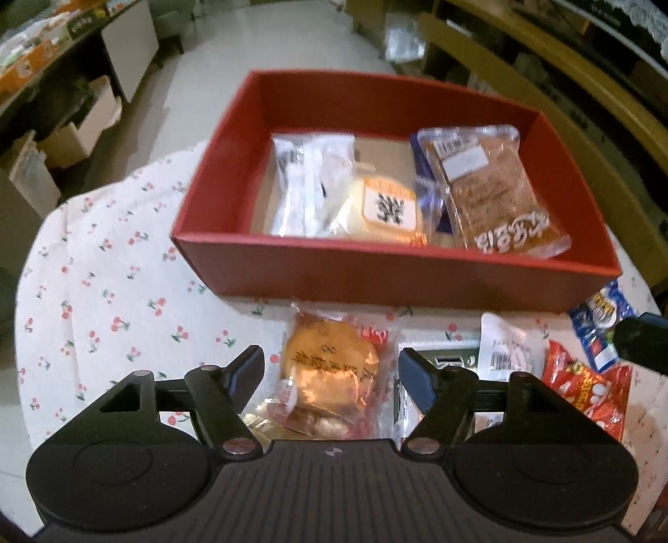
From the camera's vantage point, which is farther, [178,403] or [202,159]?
[202,159]

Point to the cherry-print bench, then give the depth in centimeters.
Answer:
(104, 292), 20.1 centimeters

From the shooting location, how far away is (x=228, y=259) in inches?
6.28

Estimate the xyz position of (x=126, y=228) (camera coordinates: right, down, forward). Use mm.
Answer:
(-178, -46, 225)

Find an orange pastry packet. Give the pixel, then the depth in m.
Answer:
[329,367], 0.153 m

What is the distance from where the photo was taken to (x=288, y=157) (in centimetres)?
22.8

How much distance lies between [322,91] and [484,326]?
234 millimetres

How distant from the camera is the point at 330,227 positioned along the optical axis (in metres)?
0.180

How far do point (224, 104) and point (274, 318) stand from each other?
87.8 cm

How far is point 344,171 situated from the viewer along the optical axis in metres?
0.201

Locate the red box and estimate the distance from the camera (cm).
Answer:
[375,275], 16.7 cm

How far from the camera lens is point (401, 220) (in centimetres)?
17.7

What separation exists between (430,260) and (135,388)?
13.7 cm

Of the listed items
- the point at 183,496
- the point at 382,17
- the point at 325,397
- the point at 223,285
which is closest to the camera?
the point at 183,496

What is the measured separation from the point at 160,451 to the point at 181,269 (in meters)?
0.184

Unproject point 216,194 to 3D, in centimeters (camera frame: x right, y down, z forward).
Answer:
(-7.4, -5.6, 18.7)

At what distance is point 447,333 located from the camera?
19.9cm

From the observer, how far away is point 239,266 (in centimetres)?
16.7

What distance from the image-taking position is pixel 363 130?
10.97 inches

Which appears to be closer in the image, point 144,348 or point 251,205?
point 144,348
